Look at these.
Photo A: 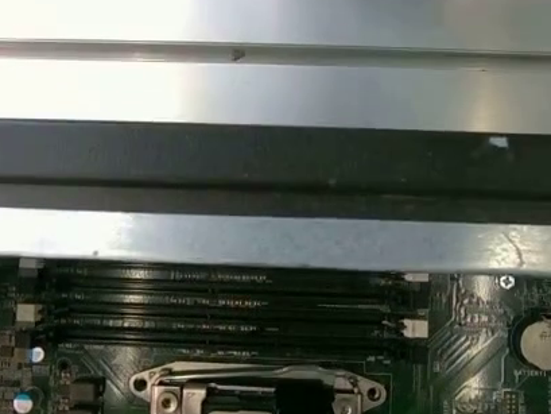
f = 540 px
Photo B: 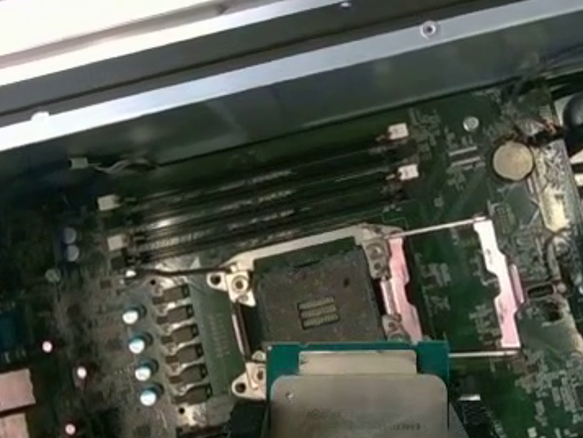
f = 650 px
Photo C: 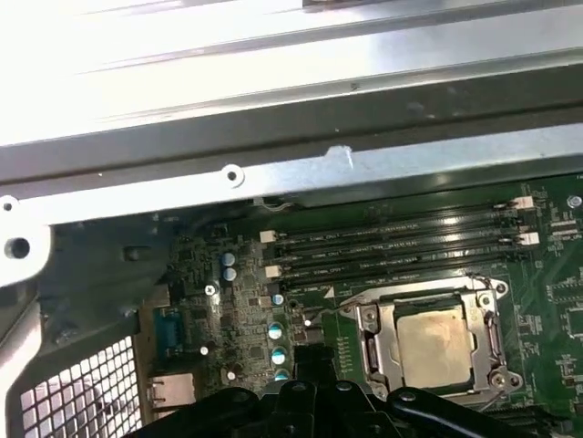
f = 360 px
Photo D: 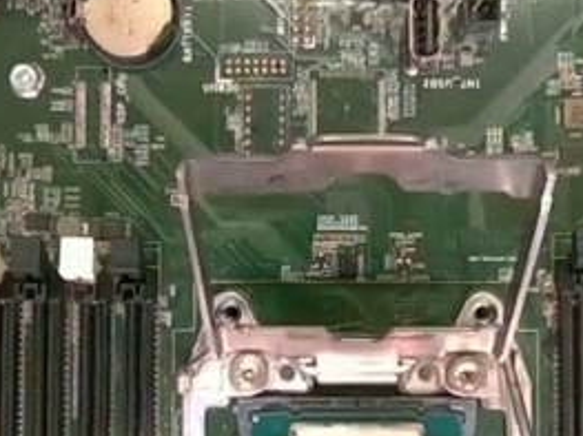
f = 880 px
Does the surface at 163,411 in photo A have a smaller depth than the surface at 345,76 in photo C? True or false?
True.

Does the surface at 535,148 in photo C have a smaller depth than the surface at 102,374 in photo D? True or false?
True.

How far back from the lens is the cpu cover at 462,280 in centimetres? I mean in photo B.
32.7

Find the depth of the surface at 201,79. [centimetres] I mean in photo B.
18.6

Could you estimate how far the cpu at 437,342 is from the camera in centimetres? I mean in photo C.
21.0

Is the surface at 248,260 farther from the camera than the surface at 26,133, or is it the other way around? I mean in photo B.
surface at 248,260

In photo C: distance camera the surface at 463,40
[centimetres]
24.9

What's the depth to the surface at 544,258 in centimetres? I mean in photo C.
21.8

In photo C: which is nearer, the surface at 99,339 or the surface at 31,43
surface at 99,339

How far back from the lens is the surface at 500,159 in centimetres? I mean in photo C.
7.5

